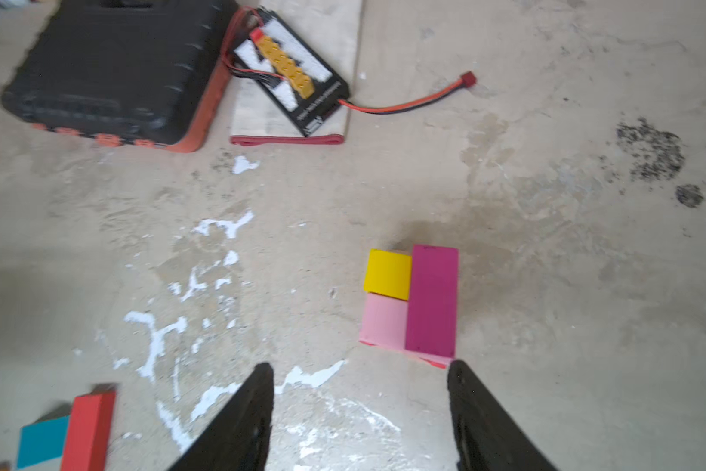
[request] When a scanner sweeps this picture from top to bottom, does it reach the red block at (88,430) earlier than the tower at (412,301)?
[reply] no
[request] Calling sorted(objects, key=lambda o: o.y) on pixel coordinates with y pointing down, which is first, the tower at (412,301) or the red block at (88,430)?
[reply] the tower
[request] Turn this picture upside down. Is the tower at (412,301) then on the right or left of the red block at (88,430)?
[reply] left
